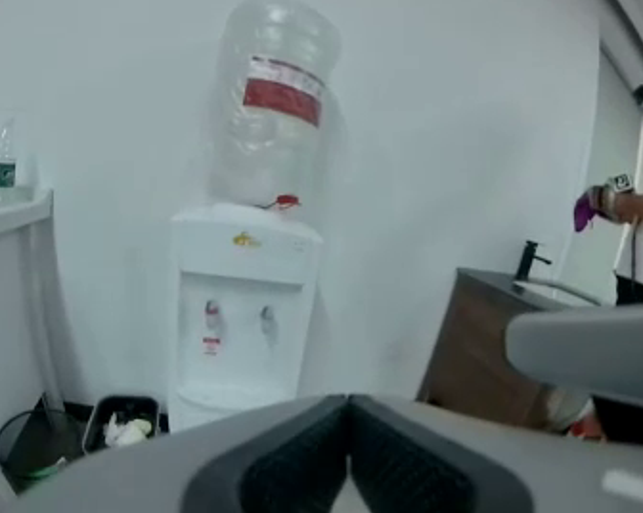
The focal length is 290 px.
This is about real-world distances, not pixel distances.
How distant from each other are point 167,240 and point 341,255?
1.657 feet

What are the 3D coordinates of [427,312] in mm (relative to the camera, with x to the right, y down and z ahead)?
(411, 221, 1068)

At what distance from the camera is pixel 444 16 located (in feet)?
2.466

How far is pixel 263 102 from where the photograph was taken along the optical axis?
1.659ft

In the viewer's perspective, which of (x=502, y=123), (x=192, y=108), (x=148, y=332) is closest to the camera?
(x=192, y=108)

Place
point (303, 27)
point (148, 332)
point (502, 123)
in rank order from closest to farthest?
1. point (303, 27)
2. point (148, 332)
3. point (502, 123)

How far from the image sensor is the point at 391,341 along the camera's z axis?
105.0 centimetres

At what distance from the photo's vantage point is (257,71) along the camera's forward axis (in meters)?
0.490

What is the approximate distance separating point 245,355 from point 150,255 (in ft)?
1.263

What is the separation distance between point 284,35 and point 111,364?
0.999m

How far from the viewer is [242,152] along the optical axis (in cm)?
53.4

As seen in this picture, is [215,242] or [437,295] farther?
[437,295]

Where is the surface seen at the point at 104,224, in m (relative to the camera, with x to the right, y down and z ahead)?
(-0.576, -0.082, 0.668)

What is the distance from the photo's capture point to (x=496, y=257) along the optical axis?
1092mm

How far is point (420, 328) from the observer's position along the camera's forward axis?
3.541ft

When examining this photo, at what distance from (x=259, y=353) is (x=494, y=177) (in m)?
1.026

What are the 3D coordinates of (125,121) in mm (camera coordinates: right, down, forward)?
(-500, -339, 619)

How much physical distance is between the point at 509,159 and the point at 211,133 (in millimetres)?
1078

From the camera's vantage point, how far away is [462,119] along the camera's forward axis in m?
0.880

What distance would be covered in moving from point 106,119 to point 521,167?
1437mm

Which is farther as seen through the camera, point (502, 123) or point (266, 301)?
point (502, 123)

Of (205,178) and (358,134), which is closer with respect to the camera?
(205,178)

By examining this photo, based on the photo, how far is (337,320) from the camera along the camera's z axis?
3.126 ft
